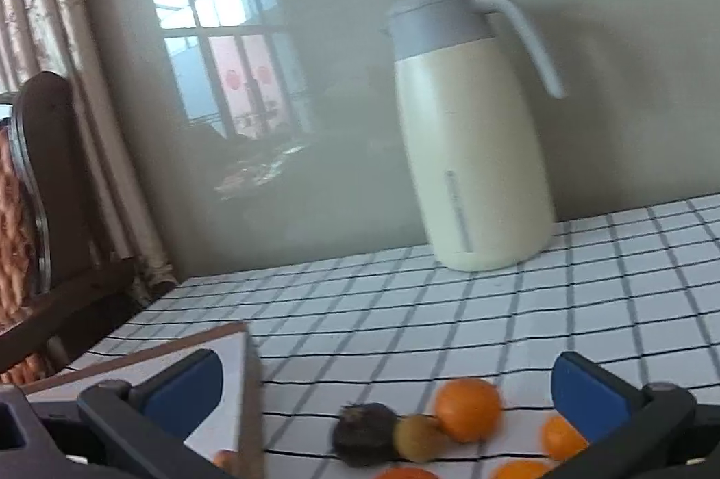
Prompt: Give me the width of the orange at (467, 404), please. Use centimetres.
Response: It measures about 3.7 centimetres.

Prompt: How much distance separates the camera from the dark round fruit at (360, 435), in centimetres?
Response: Approximately 27.0 centimetres.

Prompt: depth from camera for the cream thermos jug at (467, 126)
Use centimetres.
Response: 45.2 centimetres.

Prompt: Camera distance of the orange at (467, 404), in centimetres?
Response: The orange at (467, 404) sits about 26.1 centimetres away.

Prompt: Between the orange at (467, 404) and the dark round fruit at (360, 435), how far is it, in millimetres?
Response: Approximately 63 millimetres.

